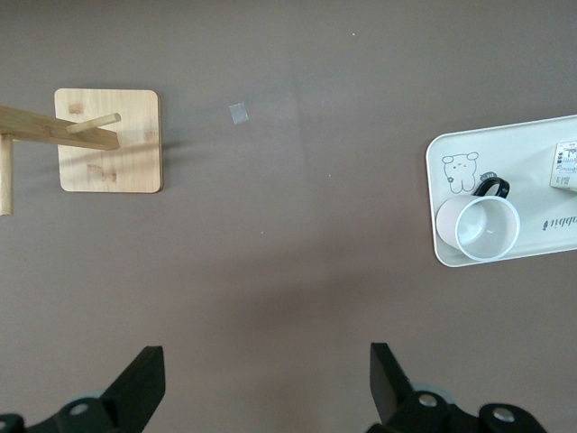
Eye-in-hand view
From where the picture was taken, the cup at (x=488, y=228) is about 0.579 metres away.
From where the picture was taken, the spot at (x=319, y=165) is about 0.563 metres away.
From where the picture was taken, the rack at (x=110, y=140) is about 0.526 metres away.
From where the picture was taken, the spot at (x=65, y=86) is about 0.542 metres away.
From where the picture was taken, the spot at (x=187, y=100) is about 0.547 metres away.
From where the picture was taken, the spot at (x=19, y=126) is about 0.343 metres away.
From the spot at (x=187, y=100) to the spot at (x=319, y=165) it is 0.231 metres.
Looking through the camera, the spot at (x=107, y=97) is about 0.539 metres away.
